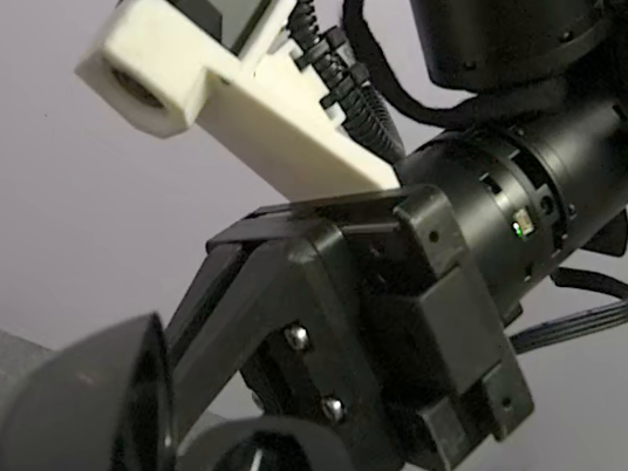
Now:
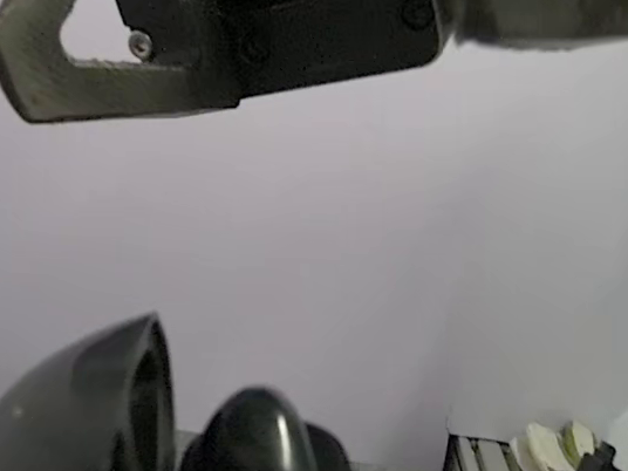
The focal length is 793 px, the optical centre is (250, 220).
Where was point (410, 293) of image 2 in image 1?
hidden
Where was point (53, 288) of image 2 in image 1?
[147, 264]
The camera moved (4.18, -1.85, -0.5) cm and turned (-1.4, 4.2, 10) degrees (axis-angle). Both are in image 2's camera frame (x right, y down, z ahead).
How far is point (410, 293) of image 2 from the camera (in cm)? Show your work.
Same point in image 1: hidden, so can't triangulate
Estimated depth ≈ 74.6 cm
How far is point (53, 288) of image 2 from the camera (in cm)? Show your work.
Same point in image 1: (147, 264)
Lens distortion: small
With the camera's turn undone = (147, 264) rotated by (1.4, -4.2, -10) degrees = (95, 268)
Parallax in x = 95 - 53 = 42 px
Pixels from centre = 95 - 250 = -155 px
Depth = (focal length · move right - pixels from centre · move ahead) / parallax = (793 · 4.18 - (-155) · (-0.5)) / 42 = (3314.74 - 77.5) / 42 = 3237.24 / 42 = 77.1 cm
